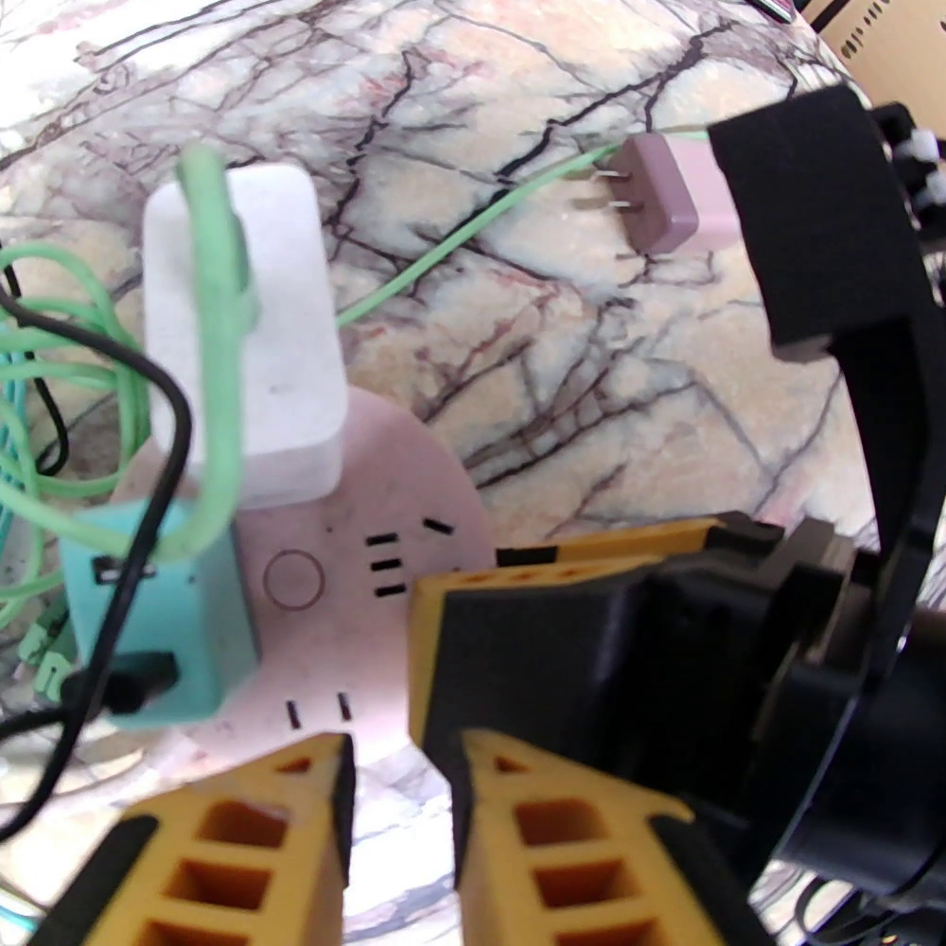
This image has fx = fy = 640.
**Question:** Turn this photo upside down. Is the mauve plug at <656, 201> then to the left or right of the gripper? Return JSON.
**Answer:** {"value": "left"}

**Question:** From the camera's spot, on which side of the mauve plug at <656, 201> should I tell someone to look for the white plug at <283, 357>, right or left? Return JSON.
**Answer:** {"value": "left"}

**Question:** If you stood behind the camera looking the way it points, which hand would be on the side of the white plug at <283, 357>: right or left? Return JSON.
**Answer:** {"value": "left"}

**Question:** If the only one of the white plug at <283, 357> and the mauve plug at <656, 201> left unmoved is the one nearest the lens, is the white plug at <283, 357> left unmoved? Return JSON.
**Answer:** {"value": "yes"}

**Question:** If the lens is focused on the mauve plug at <656, 201>, should I tell the photographer to turn the focus nearer or farther to sharpen the white plug at <283, 357>? Return JSON.
**Answer:** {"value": "nearer"}

**Question:** If you crop this photo a little at a time from the bottom edge, which of the mauve plug at <656, 201> or the white plug at <283, 357> gets cut off first? Return JSON.
**Answer:** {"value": "the white plug"}

